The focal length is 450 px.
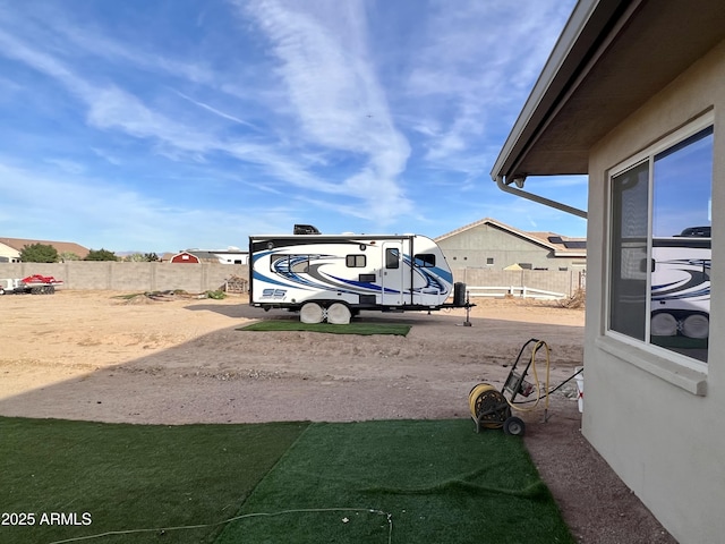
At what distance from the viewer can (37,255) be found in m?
51.5

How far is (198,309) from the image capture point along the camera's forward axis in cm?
1809

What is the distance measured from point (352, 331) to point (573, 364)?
17.9 feet

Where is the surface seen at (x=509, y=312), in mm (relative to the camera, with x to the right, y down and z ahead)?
(5874, 1610, 18000)

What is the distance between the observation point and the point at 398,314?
17.1 meters

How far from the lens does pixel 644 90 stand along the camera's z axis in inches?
113

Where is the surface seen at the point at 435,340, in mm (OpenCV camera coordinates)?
(1764, 1654, 10852)

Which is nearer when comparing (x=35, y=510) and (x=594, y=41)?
(x=594, y=41)

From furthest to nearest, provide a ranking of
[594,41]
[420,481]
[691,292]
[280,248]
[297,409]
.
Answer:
1. [280,248]
2. [297,409]
3. [420,481]
4. [691,292]
5. [594,41]

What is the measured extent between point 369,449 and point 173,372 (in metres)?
4.99

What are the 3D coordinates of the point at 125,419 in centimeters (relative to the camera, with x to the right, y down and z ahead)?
(-270, 168, 512)

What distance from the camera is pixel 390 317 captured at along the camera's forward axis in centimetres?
1579

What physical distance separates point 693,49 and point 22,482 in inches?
205

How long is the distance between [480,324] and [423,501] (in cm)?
1155

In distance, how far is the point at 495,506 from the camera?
9.86ft

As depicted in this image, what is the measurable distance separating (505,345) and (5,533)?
927cm

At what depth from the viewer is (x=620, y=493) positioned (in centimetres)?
318

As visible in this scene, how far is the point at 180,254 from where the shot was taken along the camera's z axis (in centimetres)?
3822

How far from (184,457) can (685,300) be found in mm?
3970

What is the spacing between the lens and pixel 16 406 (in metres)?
5.68

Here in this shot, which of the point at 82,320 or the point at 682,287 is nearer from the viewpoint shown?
the point at 682,287

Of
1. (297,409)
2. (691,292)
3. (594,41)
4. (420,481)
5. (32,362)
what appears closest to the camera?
(594,41)

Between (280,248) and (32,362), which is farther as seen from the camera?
(280,248)
